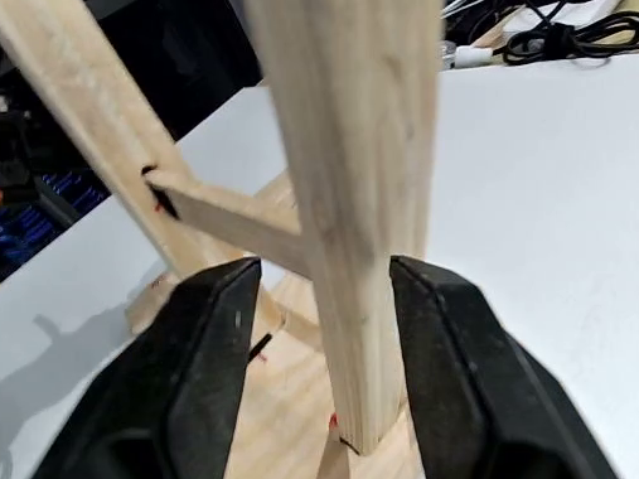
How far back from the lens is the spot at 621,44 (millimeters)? 362 mm
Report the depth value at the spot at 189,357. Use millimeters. 61 mm
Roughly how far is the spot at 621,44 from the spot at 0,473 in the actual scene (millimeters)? 645 mm
